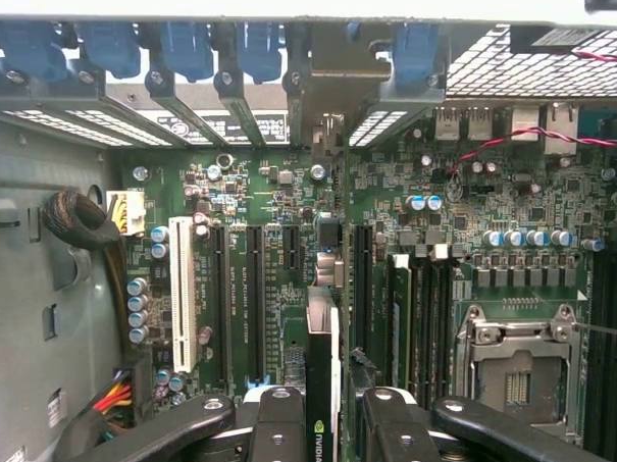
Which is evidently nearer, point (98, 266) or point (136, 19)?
point (136, 19)

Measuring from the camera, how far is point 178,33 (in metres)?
0.101

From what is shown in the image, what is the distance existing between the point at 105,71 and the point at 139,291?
13.9cm

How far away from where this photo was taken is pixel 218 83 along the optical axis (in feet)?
0.386

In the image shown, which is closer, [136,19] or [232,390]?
[136,19]

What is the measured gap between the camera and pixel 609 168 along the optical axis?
0.235m

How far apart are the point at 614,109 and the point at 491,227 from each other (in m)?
0.088

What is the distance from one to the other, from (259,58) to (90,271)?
0.151 meters

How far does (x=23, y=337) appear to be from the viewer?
0.507ft

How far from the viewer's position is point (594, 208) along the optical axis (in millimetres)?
236

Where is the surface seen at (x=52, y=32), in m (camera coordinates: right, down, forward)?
(-0.069, -0.053, 0.107)

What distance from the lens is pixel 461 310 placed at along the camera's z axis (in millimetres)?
237

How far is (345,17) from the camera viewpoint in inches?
3.13

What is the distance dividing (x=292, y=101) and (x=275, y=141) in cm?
9.1

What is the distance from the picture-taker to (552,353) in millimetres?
237

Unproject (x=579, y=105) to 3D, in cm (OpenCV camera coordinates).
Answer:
(13.8, -6.4, 20.3)

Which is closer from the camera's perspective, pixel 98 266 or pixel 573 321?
pixel 98 266
